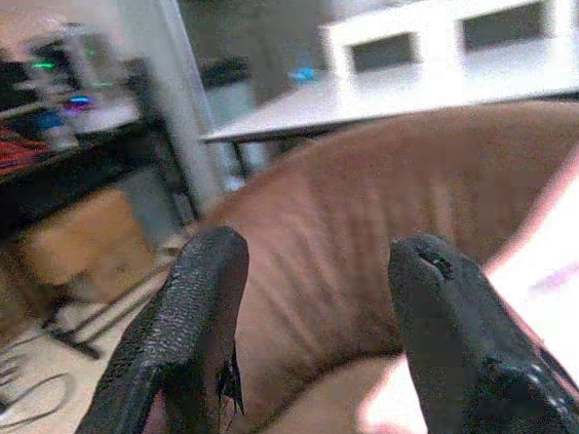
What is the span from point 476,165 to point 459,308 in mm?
619

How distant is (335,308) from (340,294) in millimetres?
24

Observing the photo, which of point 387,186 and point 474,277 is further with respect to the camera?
point 387,186

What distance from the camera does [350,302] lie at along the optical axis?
0.69 m

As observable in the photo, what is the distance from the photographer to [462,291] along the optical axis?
7.1cm

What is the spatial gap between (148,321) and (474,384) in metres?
0.05

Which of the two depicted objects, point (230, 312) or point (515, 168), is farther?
point (515, 168)

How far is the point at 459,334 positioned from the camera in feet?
0.22

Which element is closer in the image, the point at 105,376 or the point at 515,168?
the point at 105,376

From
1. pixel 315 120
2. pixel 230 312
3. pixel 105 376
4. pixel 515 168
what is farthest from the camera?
pixel 315 120

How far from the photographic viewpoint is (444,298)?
7.2 cm

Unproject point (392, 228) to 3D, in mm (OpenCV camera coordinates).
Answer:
(164, 18, 666)

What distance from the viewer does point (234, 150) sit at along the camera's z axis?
3.485 ft

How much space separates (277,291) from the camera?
658 millimetres

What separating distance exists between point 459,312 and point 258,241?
0.60 meters

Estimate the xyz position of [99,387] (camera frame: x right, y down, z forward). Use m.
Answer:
(-0.028, 0.025, 0.061)

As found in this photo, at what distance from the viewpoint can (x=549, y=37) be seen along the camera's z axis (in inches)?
45.38

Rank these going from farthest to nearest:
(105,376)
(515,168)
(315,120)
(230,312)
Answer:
(315,120) → (515,168) → (230,312) → (105,376)

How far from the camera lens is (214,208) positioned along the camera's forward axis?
721 millimetres

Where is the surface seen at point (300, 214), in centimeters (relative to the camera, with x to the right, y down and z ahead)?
(1.8, -0.4, 69.1)

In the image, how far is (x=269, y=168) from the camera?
761 millimetres

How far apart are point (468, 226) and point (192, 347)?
2.068ft

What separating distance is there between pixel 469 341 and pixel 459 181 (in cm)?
62.0
